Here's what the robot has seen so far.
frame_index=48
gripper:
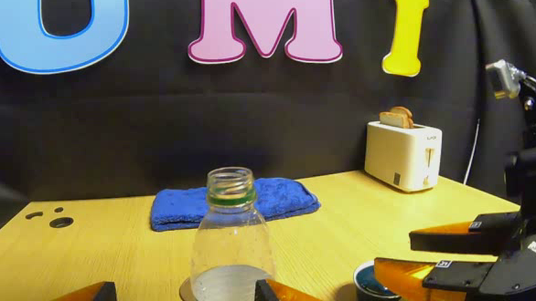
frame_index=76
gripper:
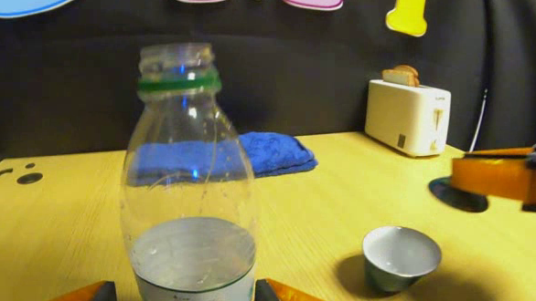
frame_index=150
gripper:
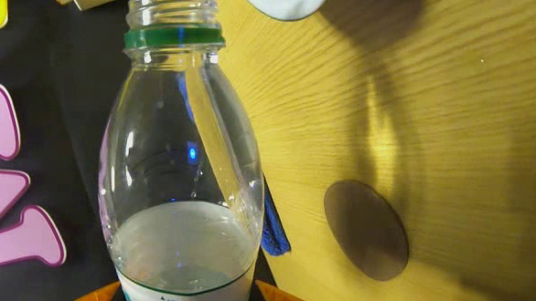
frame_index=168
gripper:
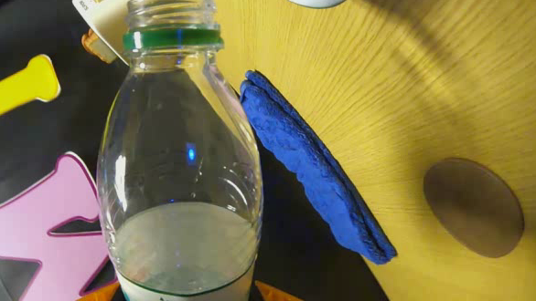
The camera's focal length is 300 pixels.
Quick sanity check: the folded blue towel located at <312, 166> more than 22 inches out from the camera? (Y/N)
N

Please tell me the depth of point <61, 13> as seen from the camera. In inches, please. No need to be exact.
22 inches

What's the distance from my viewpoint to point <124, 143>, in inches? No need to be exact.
3 inches

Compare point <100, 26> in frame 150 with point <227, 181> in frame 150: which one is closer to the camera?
Point <227, 181> in frame 150

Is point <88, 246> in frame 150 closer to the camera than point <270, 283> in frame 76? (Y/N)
N

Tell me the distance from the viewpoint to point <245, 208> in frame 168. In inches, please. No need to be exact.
4 inches

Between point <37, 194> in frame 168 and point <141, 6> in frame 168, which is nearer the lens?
Point <141, 6> in frame 168

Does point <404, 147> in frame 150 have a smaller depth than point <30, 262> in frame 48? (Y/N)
Y

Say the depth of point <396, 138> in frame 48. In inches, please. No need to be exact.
28 inches

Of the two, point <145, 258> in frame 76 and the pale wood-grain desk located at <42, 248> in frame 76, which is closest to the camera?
Point <145, 258> in frame 76

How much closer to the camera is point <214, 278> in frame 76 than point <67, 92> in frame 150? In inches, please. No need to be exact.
12 inches

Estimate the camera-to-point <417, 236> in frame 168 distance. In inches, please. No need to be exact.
10 inches

